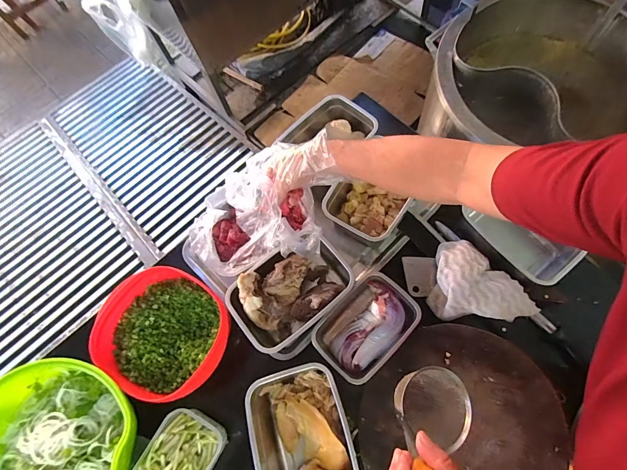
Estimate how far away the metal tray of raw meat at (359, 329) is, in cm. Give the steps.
Opposite edges: (400, 288), (331, 366)
Real size ~ 20.1 cm
Size in the image = sqrt((400 - 331)**2 + (366 - 288)**2) = 104 px
Focal length ~ 330 px
Depth = focal length * real size / size in the image = 330 * 20.1 / 104 = 63.8 cm
